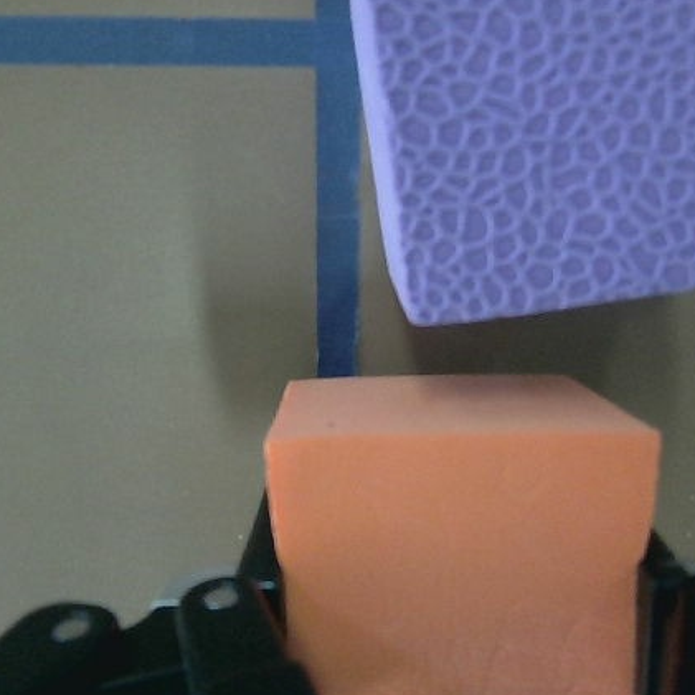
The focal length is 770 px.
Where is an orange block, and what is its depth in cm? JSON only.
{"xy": [463, 517], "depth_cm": 11.7}
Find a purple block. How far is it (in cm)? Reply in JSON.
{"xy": [572, 99], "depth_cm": 10.9}
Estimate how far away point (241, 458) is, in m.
0.190
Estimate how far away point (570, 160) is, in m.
0.111
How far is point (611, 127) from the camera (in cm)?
11.0
